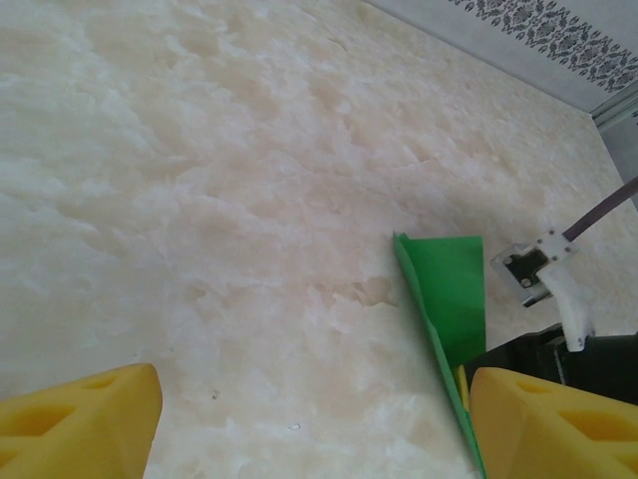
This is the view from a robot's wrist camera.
Tell me the distance from the viewpoint to the point at (502, 182). Report lengths in centimeters. No need to be exact. Answer in JSON. Answer: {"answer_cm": 51}
How far away does the point at (94, 231) sit from the point where this was shot? Report lengths in centimeters. No need to be exact. Answer in JSON. Answer: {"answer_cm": 25}
Which one's nearer, the point at (604, 408) or the point at (613, 111)? Answer in JSON. Answer: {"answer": "point at (604, 408)"}
The point at (280, 157) — depth? Report lengths in centimeters. No need to be exact. Answer in JSON. Answer: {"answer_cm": 35}
Is the point at (225, 113) in excess of 20cm from the lens? Answer in JSON. Answer: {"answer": true}
How far is the point at (497, 337) from where the picture was taken? Report lengths in centimeters. No need to be exact. Answer in JSON. Answer: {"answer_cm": 38}
